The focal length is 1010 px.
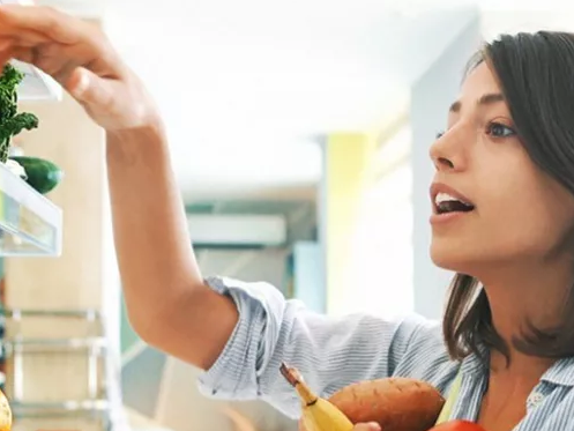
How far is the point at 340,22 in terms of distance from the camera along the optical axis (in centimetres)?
326

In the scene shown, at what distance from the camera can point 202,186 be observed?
22.9 ft

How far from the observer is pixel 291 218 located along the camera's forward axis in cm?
763

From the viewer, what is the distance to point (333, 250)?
5.31 metres

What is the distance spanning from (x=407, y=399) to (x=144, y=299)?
0.98 feet

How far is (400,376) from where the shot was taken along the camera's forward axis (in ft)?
3.59

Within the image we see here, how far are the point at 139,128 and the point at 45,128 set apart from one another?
242cm

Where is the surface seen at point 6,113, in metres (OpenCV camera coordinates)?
(-0.21, -0.08, 0.75)

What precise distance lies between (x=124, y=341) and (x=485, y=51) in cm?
660

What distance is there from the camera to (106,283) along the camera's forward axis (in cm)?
330

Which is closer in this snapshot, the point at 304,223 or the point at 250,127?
the point at 250,127

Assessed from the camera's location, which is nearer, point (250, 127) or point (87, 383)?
point (87, 383)

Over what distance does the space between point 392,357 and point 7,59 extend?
1.87 ft

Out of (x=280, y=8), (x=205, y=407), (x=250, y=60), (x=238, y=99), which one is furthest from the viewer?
(x=205, y=407)

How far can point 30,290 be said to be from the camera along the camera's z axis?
3.25 meters

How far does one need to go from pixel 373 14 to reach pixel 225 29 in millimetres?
494

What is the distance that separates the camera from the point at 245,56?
366 centimetres

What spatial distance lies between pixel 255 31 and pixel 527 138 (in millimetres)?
2537

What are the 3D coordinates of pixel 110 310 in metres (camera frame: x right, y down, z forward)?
(-0.60, 0.32, 3.41)

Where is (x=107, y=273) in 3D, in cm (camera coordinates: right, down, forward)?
(-59, 19, 332)

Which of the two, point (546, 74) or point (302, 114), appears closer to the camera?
point (546, 74)

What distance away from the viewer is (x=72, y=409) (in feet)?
10.4

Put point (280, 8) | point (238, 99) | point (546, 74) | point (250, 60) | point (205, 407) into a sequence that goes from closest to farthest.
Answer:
point (546, 74)
point (280, 8)
point (250, 60)
point (238, 99)
point (205, 407)
